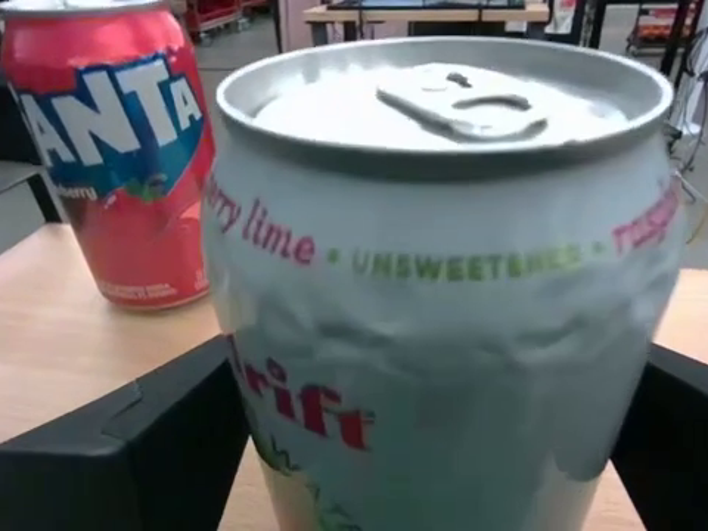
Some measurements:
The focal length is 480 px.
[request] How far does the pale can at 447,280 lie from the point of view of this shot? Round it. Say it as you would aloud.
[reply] five centimetres
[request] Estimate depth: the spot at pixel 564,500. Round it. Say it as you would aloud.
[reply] seven centimetres
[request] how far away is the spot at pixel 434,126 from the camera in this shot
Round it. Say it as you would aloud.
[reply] six centimetres
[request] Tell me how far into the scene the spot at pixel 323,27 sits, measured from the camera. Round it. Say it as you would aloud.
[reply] two hundred forty-six centimetres
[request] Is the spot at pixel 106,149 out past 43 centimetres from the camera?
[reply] no
